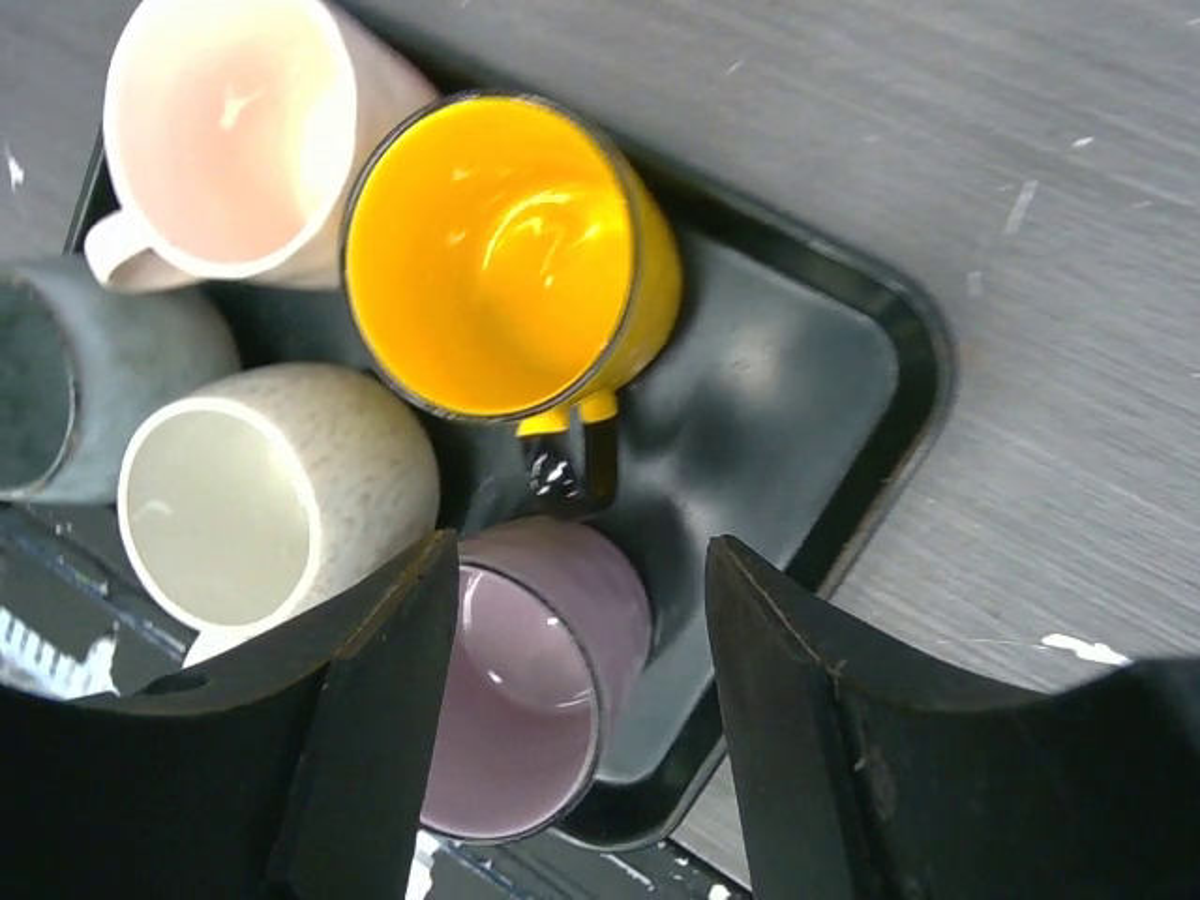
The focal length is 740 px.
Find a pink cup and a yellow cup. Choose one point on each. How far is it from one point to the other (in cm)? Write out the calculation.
Pink cup: at (535, 720), depth ≈ 28.3 cm
Yellow cup: at (514, 285), depth ≈ 27.9 cm
Gap across the image ≈ 16.6 cm
Depth gap = 28.3 - 27.9 = 0.4 cm
Distance = sqrt(gap across the image^2 + depth gap^2) = sqrt(16.6^2 + 0.4^2) = 16.6 cm
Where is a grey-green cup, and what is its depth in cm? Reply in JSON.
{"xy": [94, 357], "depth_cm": 24.6}
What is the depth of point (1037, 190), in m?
0.23
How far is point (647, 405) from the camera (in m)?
0.28
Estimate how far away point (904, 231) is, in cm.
24.5
